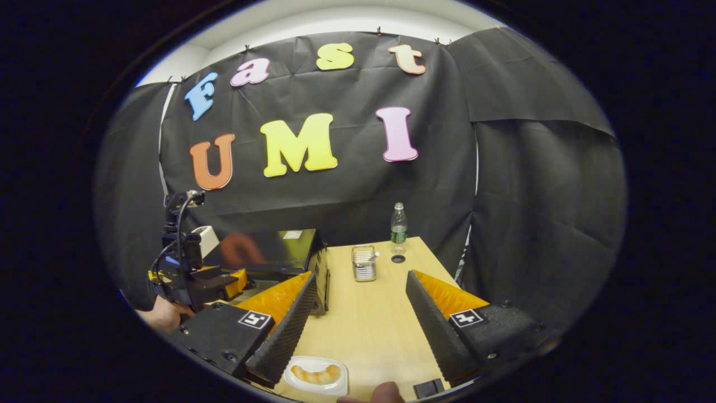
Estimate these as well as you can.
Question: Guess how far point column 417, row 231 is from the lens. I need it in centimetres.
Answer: 87.8cm

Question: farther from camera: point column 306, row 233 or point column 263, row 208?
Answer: point column 263, row 208

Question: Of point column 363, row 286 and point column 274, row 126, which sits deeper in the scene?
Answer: point column 274, row 126

